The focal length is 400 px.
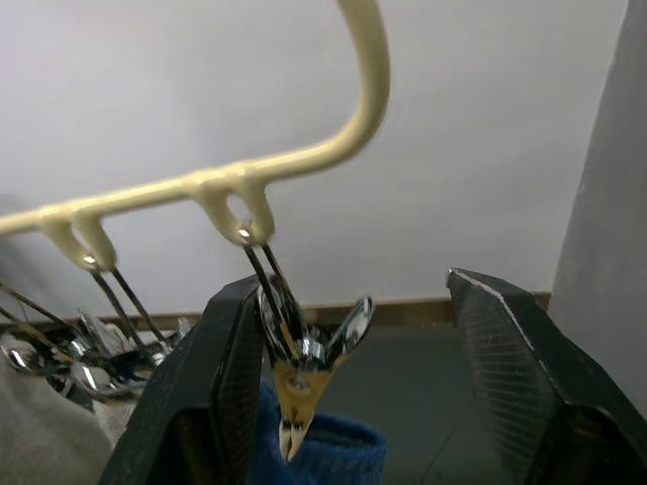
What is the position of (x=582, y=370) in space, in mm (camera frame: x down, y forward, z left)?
(21, 64, -43)

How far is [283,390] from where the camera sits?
10.6cm

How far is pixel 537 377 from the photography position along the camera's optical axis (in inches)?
2.56

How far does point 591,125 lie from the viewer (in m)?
0.742

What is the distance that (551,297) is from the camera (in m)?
0.910

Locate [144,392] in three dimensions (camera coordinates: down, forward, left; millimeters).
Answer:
(24, 64, 29)

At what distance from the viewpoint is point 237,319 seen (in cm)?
7.7

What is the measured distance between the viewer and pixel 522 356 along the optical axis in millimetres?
69

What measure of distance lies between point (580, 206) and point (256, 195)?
2.813ft

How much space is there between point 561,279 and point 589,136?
1.011ft

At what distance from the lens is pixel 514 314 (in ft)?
0.243

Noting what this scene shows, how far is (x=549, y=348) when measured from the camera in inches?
2.65

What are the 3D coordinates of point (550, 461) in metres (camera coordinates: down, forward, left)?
(0.035, 0.063, -0.037)

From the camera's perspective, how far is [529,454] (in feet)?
0.216
